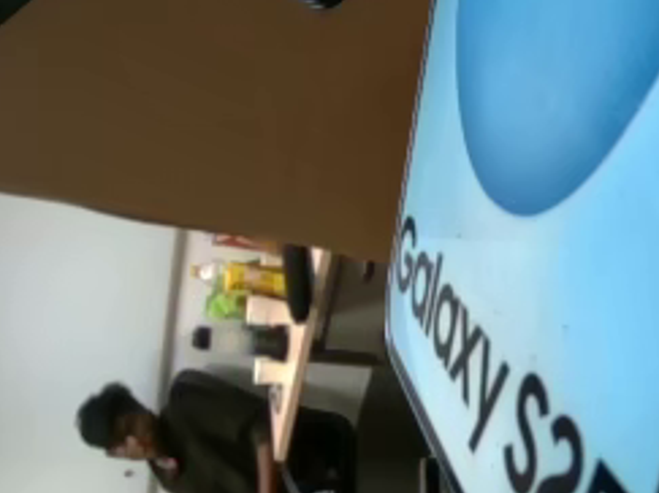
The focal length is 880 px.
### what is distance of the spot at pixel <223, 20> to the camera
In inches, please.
About 29.8 inches.

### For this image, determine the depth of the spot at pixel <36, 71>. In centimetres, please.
Roughly 76.6 centimetres.

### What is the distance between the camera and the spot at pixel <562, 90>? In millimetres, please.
Close to 63 millimetres.

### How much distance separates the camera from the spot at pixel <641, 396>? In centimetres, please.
4.6 centimetres, roughly.

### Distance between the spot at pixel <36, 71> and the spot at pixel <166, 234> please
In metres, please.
About 2.218 metres apart.

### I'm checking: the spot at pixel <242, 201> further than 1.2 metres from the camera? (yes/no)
No.

